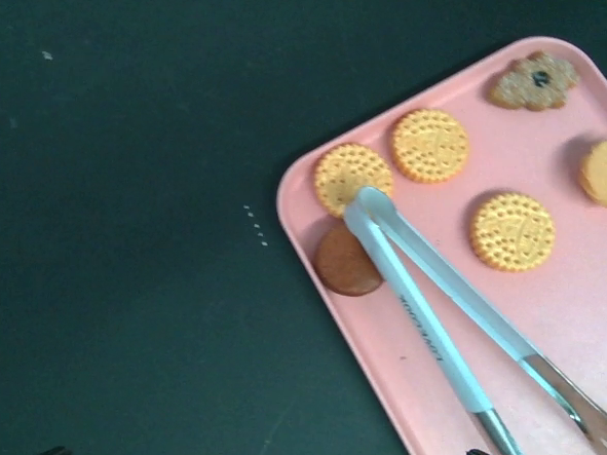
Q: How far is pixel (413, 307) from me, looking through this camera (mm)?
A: 242 mm
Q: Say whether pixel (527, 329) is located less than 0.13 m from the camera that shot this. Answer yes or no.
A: no
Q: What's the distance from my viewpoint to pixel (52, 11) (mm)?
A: 314 mm
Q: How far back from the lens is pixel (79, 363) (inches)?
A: 10.7 in
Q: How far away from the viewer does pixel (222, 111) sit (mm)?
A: 300 mm
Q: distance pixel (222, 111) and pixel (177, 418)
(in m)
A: 0.199 m
